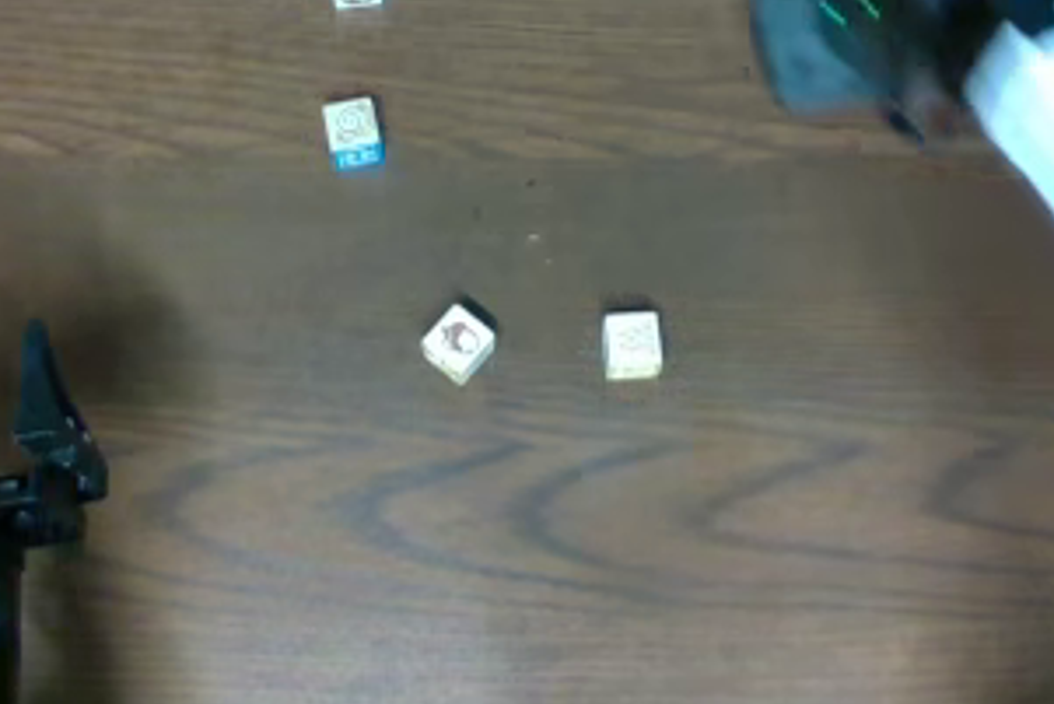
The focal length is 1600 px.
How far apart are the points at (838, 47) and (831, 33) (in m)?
0.007
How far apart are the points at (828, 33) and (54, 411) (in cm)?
36.7
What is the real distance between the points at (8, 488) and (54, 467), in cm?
2.4
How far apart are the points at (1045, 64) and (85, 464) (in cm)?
45.1
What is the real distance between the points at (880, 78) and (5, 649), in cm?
44.1
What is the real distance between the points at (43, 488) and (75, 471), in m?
0.028
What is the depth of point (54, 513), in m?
0.701
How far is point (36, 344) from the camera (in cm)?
73.3
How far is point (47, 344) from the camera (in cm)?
74.9
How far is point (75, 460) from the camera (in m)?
0.710
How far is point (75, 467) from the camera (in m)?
0.712
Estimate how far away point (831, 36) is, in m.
0.640
